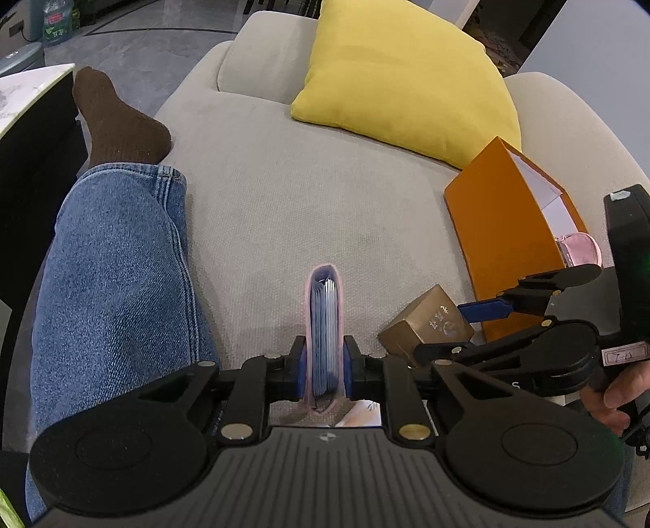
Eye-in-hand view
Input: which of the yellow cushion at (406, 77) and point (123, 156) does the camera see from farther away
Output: yellow cushion at (406, 77)
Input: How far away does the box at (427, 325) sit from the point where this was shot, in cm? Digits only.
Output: 23.8
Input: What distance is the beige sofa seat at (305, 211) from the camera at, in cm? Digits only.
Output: 31.7
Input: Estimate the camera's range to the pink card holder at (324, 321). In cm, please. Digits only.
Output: 13.8
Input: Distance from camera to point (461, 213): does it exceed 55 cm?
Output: No.
